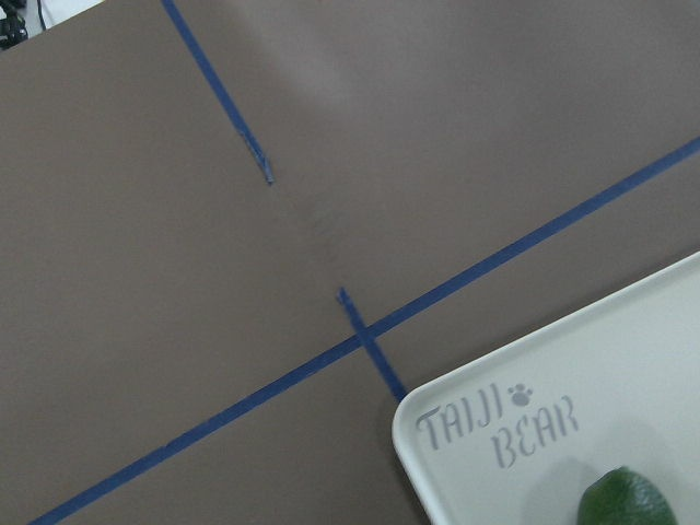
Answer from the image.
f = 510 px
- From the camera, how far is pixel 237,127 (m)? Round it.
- It's roughly 0.43 meters from the lens.
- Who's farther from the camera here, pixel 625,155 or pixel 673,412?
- The more distant is pixel 625,155.
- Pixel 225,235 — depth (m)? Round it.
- That's 0.41 meters.
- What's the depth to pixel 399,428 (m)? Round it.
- Approximately 0.35 meters.
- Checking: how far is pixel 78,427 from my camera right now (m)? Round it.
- The depth is 0.38 meters.
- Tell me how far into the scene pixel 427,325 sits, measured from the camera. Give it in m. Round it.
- Looks like 0.38 meters.
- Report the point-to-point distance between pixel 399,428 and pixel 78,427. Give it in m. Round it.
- About 0.24 meters, straight-line.
